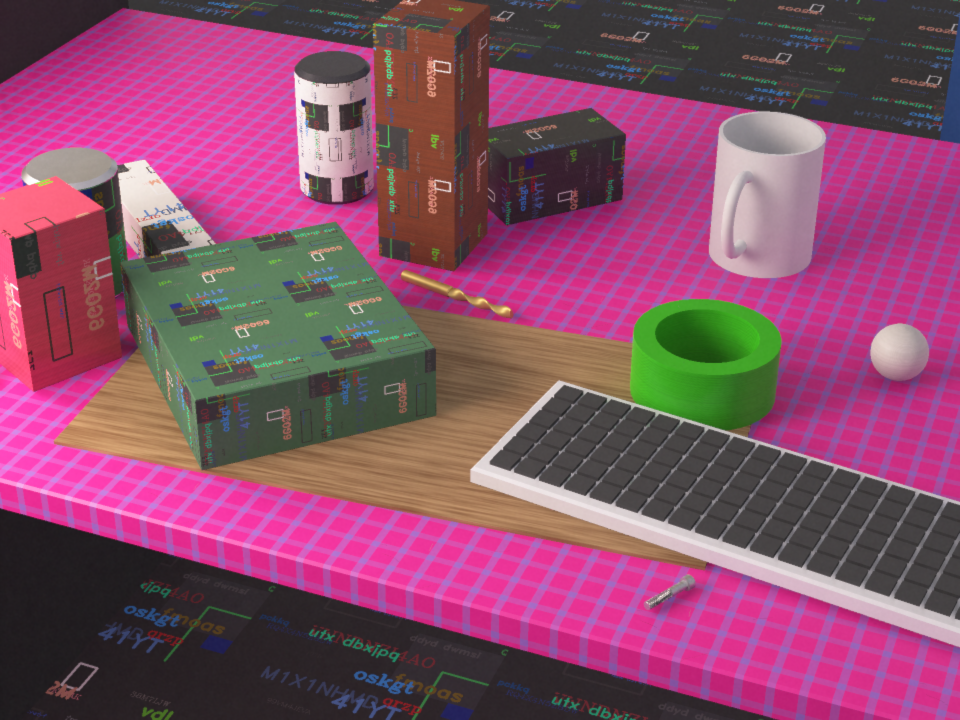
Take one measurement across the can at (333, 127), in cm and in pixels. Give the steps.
Actual size ~ 13.3 cm
Opposite edges: (331, 51), (336, 204)
Apparent size = sqrt((336 - 331)**2 + (204 - 51)**2) = 153 px
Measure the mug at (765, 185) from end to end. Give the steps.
Actual size ~ 14.1 cm
Opposite edges: (756, 277), (774, 112)
Apparent size = sqrt((774 - 756)**2 + (277 - 112)**2) = 166 px
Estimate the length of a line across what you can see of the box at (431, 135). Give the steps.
Actual size ~ 9.7 cm
Opposite edges: (376, 135), (488, 135)
Apparent size = 488 - 376 = 112 px
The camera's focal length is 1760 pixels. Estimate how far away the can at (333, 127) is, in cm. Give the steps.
Distance from the camera = focal length * actual size / apparent size = 1760 * 13.3 / 153 = 153.0 cm
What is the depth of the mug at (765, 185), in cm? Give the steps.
Distance from the camera = focal length * actual size / apparent size = 1760 * 14.1 / 166 = 149.5 cm
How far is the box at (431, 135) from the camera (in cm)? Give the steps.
Distance from the camera = focal length * actual size / apparent size = 1760 * 9.7 / 112 = 152.4 cm
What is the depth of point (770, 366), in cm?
125.9
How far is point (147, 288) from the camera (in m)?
1.316
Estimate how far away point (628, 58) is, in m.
3.835
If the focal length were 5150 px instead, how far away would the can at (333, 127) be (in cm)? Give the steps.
Distance from the camera = focal length * actual size / apparent size = 5150 * 13.3 / 153 = 447.7 cm
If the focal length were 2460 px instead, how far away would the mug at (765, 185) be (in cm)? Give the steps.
Distance from the camera = focal length * actual size / apparent size = 2460 * 14.1 / 166 = 209.0 cm
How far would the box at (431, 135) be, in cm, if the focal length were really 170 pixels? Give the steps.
Distance from the camera = focal length * actual size / apparent size = 170 * 9.7 / 112 = 14.7 cm
